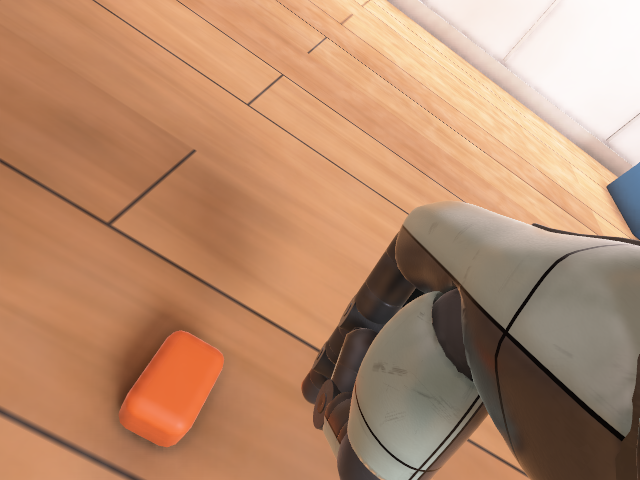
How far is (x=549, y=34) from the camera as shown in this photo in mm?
1141

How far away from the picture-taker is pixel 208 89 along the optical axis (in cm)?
43.1

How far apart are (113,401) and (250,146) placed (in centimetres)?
27.1

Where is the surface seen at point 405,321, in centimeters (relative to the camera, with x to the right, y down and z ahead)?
(2.0, 1.9, 9.1)

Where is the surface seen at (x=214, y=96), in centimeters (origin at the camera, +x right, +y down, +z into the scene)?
(-11.5, -15.6, 42.9)

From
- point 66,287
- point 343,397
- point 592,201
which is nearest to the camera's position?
point 343,397

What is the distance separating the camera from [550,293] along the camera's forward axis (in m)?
0.064

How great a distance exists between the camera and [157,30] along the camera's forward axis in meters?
0.452

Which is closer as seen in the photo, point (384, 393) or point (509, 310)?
point (509, 310)

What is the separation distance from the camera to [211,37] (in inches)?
19.91

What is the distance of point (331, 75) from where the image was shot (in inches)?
24.64

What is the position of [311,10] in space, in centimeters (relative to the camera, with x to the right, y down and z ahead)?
(-1.7, -44.9, 77.3)

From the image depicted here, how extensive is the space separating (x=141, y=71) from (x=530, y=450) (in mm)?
440

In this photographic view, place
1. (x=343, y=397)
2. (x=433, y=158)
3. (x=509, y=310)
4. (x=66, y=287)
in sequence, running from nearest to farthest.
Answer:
1. (x=509, y=310)
2. (x=343, y=397)
3. (x=66, y=287)
4. (x=433, y=158)

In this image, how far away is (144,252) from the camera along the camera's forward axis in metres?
0.273

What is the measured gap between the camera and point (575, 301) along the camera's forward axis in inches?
2.37

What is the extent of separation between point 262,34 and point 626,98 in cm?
117.5

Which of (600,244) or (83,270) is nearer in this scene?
(600,244)

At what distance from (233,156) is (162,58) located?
0.147m

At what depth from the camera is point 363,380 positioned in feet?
0.316

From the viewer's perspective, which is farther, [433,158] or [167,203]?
[433,158]

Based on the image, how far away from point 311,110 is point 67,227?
346 mm

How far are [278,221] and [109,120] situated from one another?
164mm
